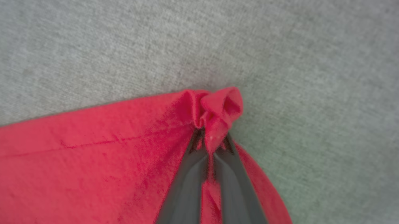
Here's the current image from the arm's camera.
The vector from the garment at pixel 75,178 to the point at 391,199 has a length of 17.3 cm.
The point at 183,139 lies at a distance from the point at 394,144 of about 10.8 cm.
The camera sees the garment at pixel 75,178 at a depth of 10.0 cm.
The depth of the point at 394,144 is 9.2 cm.
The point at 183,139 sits 9.4 cm from the camera.
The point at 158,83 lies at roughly 8.6 cm from the camera.
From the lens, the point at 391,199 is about 10.0 cm away.
